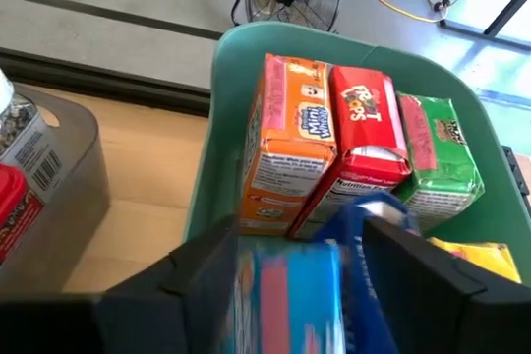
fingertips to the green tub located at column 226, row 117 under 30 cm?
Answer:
Yes.
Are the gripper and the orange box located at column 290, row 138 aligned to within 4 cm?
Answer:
Yes.
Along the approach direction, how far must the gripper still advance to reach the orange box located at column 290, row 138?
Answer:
2.4 in.
